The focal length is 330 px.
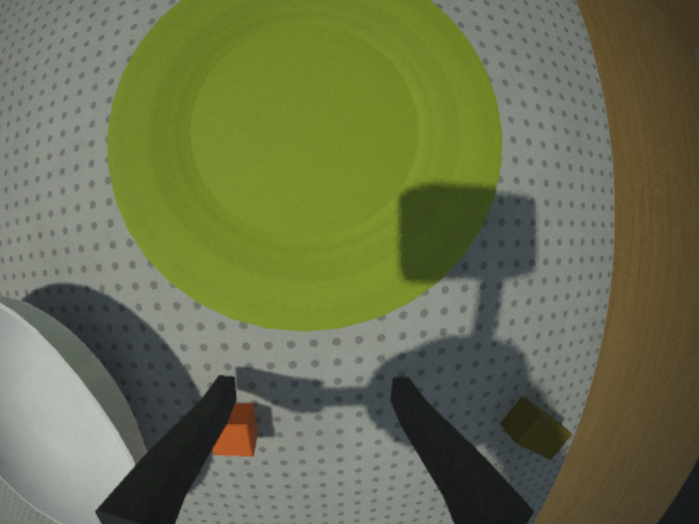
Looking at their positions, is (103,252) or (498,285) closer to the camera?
(103,252)

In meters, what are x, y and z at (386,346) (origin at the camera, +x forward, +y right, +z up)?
(0.173, 0.021, -0.046)

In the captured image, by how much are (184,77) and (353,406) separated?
203 mm

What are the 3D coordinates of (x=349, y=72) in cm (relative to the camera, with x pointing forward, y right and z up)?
(14.6, 0.2, 9.6)

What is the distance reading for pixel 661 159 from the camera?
956 millimetres

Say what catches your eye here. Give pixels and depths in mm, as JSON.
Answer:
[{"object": "plate", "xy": [304, 145], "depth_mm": 149}, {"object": "block", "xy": [535, 429], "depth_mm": 172}, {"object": "bowl", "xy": [40, 408], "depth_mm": 144}, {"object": "cube", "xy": [238, 433], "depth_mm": 146}]

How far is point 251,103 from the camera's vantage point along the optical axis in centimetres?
14.2

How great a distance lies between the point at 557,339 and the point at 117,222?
0.286 m

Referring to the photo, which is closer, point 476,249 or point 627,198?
point 476,249

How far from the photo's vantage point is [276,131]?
0.146 metres

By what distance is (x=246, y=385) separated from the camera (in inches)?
6.55

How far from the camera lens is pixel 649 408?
118.6 cm

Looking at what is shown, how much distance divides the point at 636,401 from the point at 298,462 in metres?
1.934

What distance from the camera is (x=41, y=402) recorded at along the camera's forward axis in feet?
0.473

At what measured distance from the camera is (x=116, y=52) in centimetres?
12.8

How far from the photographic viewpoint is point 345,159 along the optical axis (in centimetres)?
15.3

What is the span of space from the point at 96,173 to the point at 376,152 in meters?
0.154
